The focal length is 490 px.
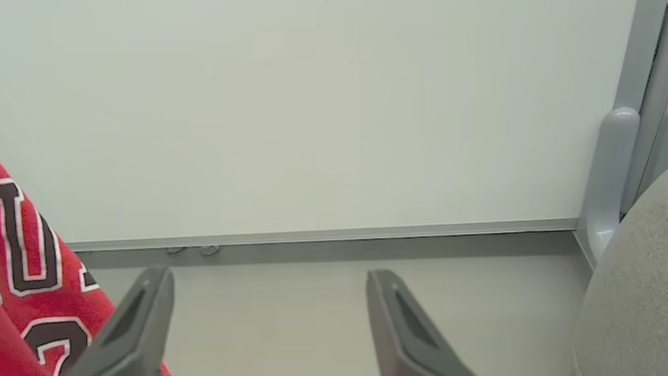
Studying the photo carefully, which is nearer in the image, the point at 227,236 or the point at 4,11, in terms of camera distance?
the point at 4,11

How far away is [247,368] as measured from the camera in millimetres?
655

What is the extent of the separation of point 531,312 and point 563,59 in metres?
0.321

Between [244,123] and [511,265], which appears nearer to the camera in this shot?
[244,123]

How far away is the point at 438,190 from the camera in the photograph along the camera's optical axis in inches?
28.45

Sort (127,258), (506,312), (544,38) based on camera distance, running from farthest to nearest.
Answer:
(127,258)
(506,312)
(544,38)

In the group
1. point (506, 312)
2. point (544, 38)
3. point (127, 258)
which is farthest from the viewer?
point (127, 258)

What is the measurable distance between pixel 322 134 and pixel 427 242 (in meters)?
0.295

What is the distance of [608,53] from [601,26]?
3.3 centimetres

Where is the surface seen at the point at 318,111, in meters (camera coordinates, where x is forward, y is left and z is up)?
(0.671, 0.023, 0.099)

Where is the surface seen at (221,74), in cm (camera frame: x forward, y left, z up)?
(65.3, 14.8, 14.7)

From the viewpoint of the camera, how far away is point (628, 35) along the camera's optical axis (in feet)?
1.995

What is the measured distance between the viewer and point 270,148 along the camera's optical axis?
2.310 feet

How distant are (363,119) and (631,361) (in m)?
0.414

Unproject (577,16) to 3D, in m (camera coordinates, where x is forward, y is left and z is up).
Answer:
(0.601, -0.256, 0.179)

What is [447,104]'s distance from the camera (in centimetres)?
65.9

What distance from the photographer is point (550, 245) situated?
81.6cm

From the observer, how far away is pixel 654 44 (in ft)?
2.008

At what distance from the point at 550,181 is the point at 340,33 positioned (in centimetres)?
33.8

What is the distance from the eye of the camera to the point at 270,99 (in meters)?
0.667

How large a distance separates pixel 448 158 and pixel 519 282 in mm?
223

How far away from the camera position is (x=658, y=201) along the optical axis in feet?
1.292

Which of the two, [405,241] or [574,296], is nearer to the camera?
[574,296]
